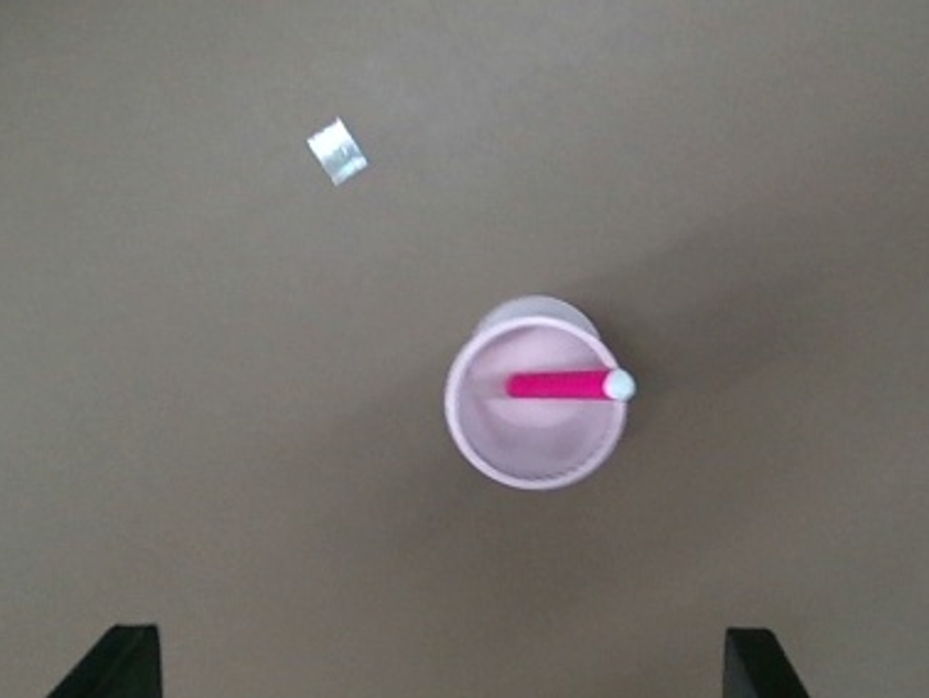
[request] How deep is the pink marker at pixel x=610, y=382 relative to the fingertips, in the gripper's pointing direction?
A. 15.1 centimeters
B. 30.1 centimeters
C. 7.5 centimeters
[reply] B
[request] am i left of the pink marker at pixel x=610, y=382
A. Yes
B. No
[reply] A
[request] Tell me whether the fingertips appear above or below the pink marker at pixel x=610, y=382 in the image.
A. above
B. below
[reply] B
